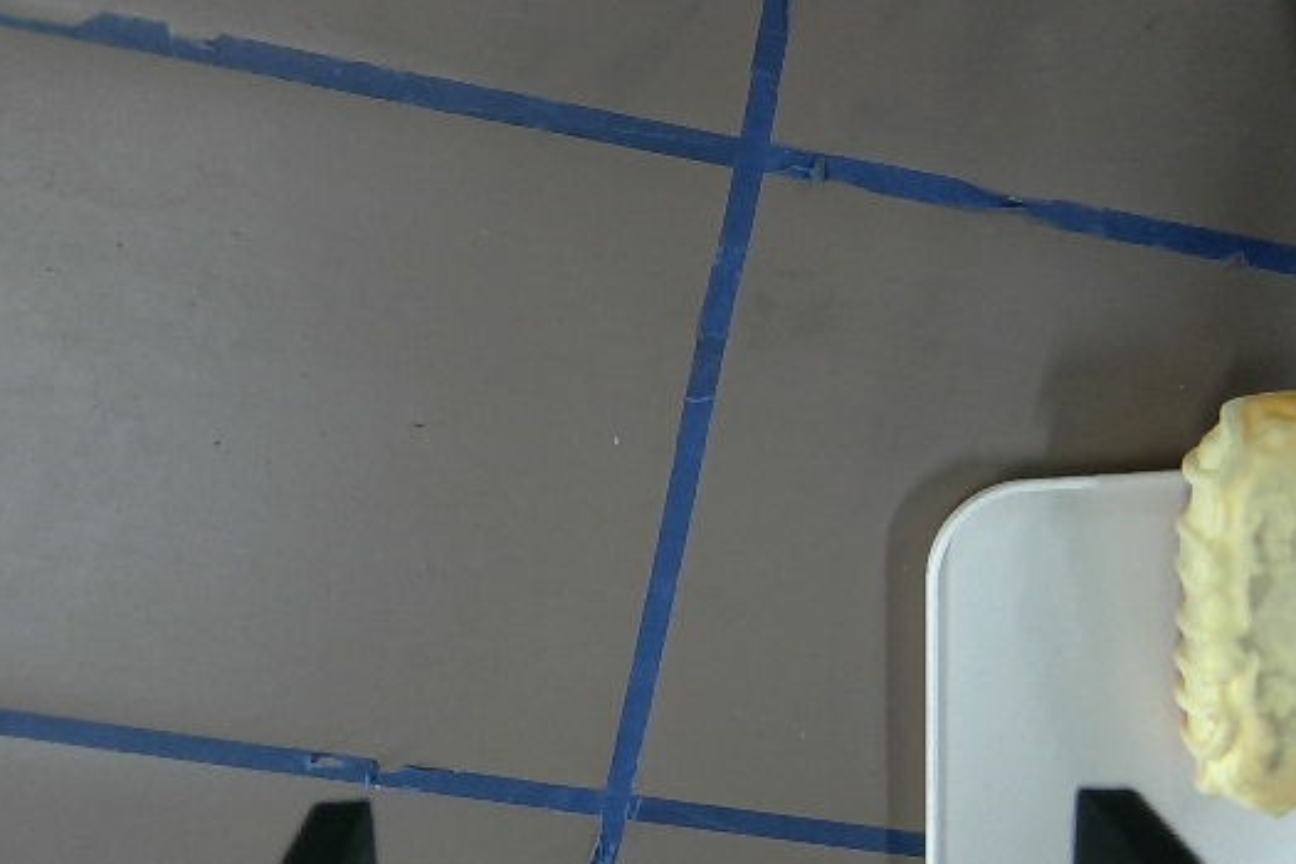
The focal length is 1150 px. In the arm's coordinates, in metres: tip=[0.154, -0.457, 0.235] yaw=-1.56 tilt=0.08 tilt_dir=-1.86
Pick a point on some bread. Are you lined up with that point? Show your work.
Bread: pixel (1287, 522)
Where the gripper would land: (615, 480)
Offset right in the image ≈ 0.212 m
Offset up in the image ≈ -0.011 m
Image right, in the arm's axes = (cos(yaw), sin(yaw)) = (cos(-1.56), sin(-1.56)) = (0.011, -1.000)
Image up, in the arm's axes = (-sin(yaw), cos(yaw)) = (1.000, 0.011)
Move = offset right · image right + offset up · image up = 0.212 · (0.011, -1.000) + (-0.011) · (1.000, 0.011) = (-0.009, -0.212) m
Goal = tip + move = (0.154, -0.457) + (-0.009, -0.212) = (0.145, -0.669) m
Distance to move = √((-0.009)² + (-0.212)²) = 0.212 m
Lined up (within 0.02 m)? 0.212 ≥ 0.02, so no
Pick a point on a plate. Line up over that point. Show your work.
Plate: pixel (1052, 571)
Where the gripper would land: (615, 480)
Offset right in the image ≈ 0.156 m
Offset up in the image ≈ -0.039 m
Image right, in the arm's axes = (cos(yaw), sin(yaw)) = (cos(-1.56), sin(-1.56)) = (0.011, -1.000)
Image up, in the arm's axes = (-sin(yaw), cos(yaw)) = (1.000, 0.011)
Move = offset right · image right + offset up · image up = 0.156 · (0.011, -1.000) + (-0.039) · (1.000, 0.011) = (-0.037, -0.156) m
Goal = tip + move = (0.154, -0.457) + (-0.037, -0.156) = (0.117, -0.613) m
Distance to move = √((-0.037)² + (-0.156)²) = 0.160 m
Lined up before the move (within 0.02 m)? 0.160 ≥ 0.02, so no
